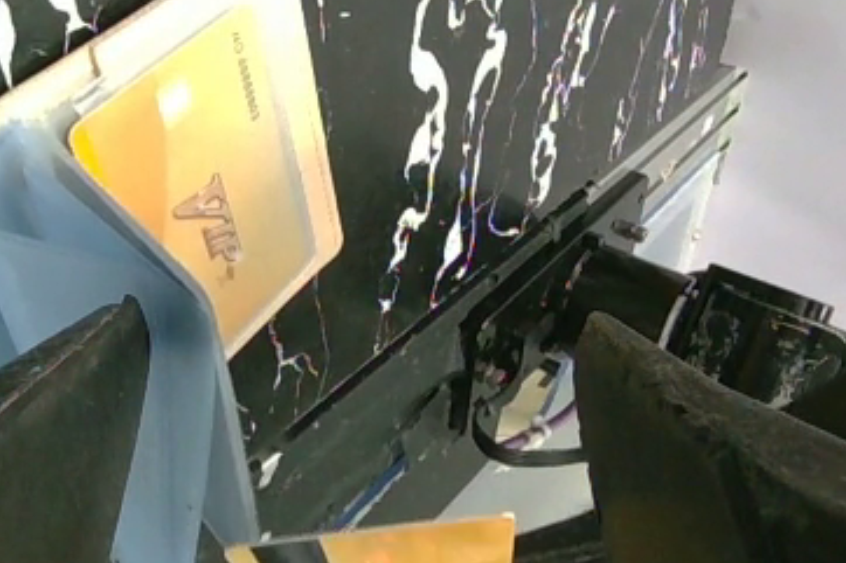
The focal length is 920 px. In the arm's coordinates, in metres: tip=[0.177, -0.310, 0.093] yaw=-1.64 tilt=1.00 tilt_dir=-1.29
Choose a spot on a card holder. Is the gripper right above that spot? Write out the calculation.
Card holder: at (12, 246)
Going straight down, the gripper lands at: (45, 186)
Gap right in the picture ≈ -0.018 m
Gap up in the picture ≈ 0.002 m
Picture right, in the arm's axes = (cos(yaw), sin(yaw)) = (cos(-1.64), sin(-1.64)) = (-0.069, -0.998)
Picture up, in the arm's axes = (-sin(yaw), cos(yaw)) = (0.998, -0.069)
Move = gap right · picture right + gap up · picture up = -0.018 · (-0.069, -0.998) + 0.002 · (0.998, -0.069) = (0.003, 0.018) m
Target = tip + move = (0.177, -0.310) + (0.003, 0.018) = (0.180, -0.292) m
Length of the move = √(0.003² + 0.018²) = 0.018 m
Lined up (within 0.02 m)? 0.018 < 0.02, so yes
